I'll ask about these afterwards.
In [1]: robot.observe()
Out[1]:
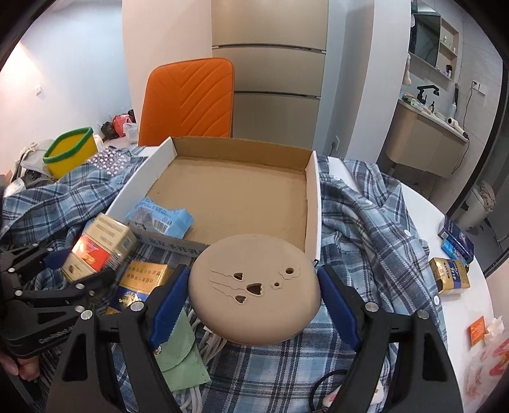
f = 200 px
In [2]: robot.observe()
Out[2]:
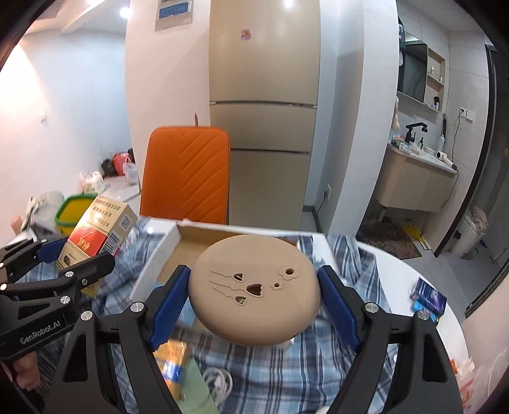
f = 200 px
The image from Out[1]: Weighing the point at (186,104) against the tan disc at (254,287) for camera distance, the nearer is the tan disc at (254,287).
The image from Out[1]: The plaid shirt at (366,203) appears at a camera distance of 8.8 in.
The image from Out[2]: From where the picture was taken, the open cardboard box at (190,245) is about 14.5 in away.
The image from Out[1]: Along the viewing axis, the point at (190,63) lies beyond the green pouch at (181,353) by 12.2 in.
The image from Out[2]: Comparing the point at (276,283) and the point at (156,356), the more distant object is the point at (156,356).
